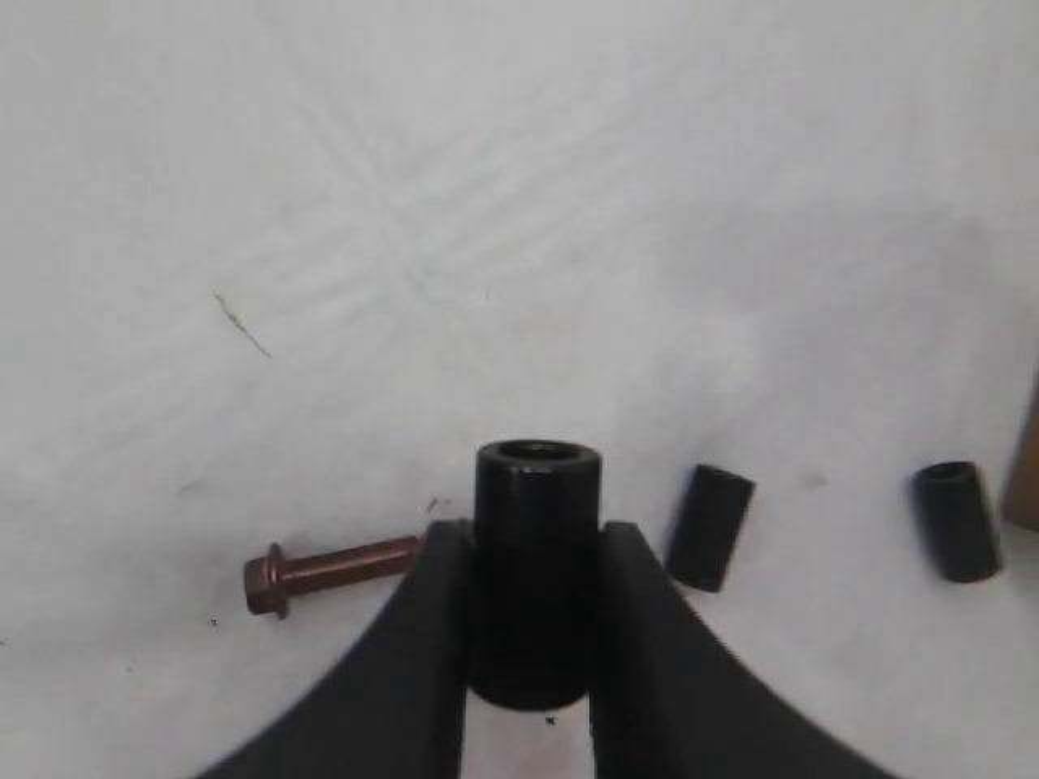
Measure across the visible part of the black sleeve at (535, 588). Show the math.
Physical size ≈ 3.6 cm
Edges: (532, 711), (540, 440)
Size in the image = √((540 - 532)² + (711 - 440)²) = 271 px
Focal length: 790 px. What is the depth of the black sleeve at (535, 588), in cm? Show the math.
Depth = focal length × physical size / size in the image = 790 × 3.6 / 271 = 10.5 cm
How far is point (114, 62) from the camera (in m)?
0.214
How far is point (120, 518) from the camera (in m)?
0.232
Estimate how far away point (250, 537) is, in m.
0.238
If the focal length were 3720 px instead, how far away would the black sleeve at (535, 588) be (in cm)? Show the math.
Depth = focal length × physical size / size in the image = 3720 × 3.6 / 271 = 49.4 cm
